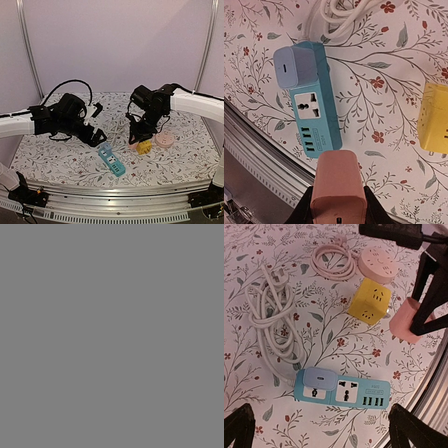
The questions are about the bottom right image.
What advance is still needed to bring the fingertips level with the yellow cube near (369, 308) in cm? 19.4 cm.
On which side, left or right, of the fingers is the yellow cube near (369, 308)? Right.
